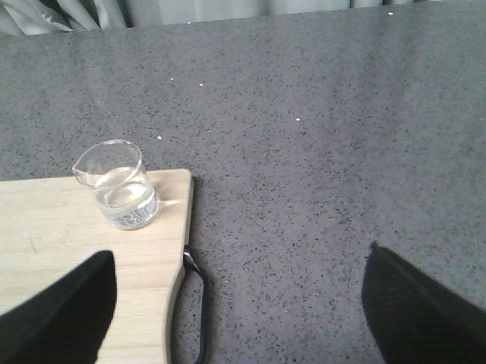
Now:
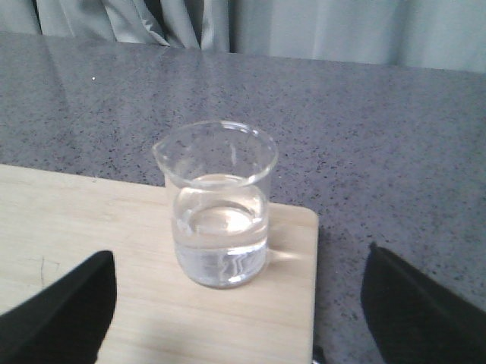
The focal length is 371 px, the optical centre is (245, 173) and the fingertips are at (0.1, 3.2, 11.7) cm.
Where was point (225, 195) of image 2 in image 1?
[123, 181]
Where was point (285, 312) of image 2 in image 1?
[169, 233]
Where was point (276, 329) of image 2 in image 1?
[165, 242]
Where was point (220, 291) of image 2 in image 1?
[134, 231]
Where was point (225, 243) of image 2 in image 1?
[131, 206]
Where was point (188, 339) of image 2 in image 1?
[120, 258]
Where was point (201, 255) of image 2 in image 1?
[119, 216]
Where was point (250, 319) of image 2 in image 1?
[152, 241]
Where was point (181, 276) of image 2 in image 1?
[112, 228]
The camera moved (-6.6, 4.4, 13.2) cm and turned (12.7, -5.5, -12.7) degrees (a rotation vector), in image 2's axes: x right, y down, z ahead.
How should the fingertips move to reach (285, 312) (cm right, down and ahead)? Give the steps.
Same point in image 1: (169, 233)
Lens distortion: small
Without the rotation = (169, 233) rotated by (-12.7, 5.5, 12.7) degrees = (181, 304)
Disparity in x = 181 - 285 = -104 px
Pixels from centre = 181 - 245 = -64 px
Depth = (focal length * move right - pixels from centre * move ahead) / disparity = (371 * (-6.6) - (-64) * 13.2) / (-104) = (-2448.6 - (-844.8)) / (-104) = -1603.8 / (-104) = 15.4 cm
Right of the camera = (x - centre x) * depth / focal length = (285 - 245) * 15.4 / 371 = 1.7 cm
Down from the camera = (y - centre y) * depth / focal length = (312 - 173) * 15.4 / 371 = 5.8 cm
Offset = (right, down, depth) - fingertips = (1.7, 5.8, 15.4) - (0.1, 3.2, 11.7) = (1.6, 2.6, 3.7) cm
Between the fingers? no
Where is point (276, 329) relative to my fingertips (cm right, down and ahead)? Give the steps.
Same point in image 1: (165, 242)
Lens distortion: small
Without the rotation = (165, 242) rotated by (-12.7, 5.5, 12.7) degrees = (175, 313)
Disparity in x = 175 - 276 = -101 px
Pixels from centre = 175 - 245 = -70 px
Depth = (focal length * move right - pixels from centre * move ahead) / disparity = (371 * (-6.6) - (-70) * 13.2) / (-101) = (-2448.6 - (-924)) / (-101) = -1524.6 / (-101) = 15.1 cm
Right of the camera = (x - centre x) * depth / focal length = (276 - 245) * 15.1 / 371 = 1.3 cm
Down from the camera = (y - centre y) * depth / focal length = (329 - 173) * 15.1 / 371 = 6.3 cm
Offset = (right, down, depth) - fingertips = (1.3, 6.3, 15.1) - (0.1, 3.2, 11.7) = (1.2, 3.1, 3.4) cm
Between the fingers? no
